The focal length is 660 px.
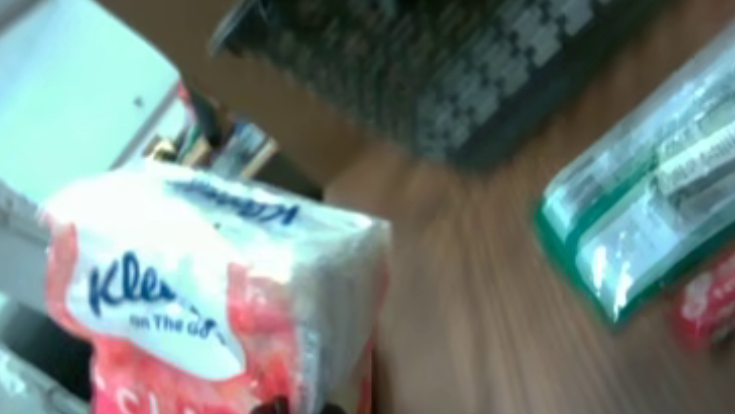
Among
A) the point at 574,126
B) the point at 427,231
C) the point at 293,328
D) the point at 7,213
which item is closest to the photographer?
the point at 293,328

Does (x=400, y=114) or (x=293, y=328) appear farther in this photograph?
(x=400, y=114)

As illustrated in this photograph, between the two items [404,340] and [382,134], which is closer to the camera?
[404,340]

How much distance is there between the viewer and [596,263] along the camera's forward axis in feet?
1.44

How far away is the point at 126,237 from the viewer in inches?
3.91

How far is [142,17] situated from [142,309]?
34.35 inches

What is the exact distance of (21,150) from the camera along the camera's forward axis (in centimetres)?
256.4

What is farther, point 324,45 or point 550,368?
point 324,45

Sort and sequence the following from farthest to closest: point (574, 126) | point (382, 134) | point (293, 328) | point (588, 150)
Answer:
point (382, 134), point (574, 126), point (588, 150), point (293, 328)

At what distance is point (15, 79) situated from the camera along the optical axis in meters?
2.47

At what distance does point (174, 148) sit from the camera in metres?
2.46

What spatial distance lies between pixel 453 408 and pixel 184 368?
1.324ft

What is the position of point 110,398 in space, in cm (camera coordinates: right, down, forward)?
(-4.6, 3.4, 11.3)

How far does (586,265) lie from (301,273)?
1.272 ft

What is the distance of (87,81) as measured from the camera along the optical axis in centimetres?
251.1

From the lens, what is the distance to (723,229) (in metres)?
0.38

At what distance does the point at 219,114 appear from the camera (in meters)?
2.23

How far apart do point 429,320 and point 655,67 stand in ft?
0.89

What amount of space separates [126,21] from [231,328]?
89.2 cm

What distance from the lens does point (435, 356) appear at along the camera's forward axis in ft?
1.75

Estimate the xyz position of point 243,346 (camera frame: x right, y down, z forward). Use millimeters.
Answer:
(-18, 20, 94)

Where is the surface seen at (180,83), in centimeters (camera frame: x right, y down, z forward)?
(-75.0, -49.4, 255.4)

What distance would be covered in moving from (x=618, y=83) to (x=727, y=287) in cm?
25.6
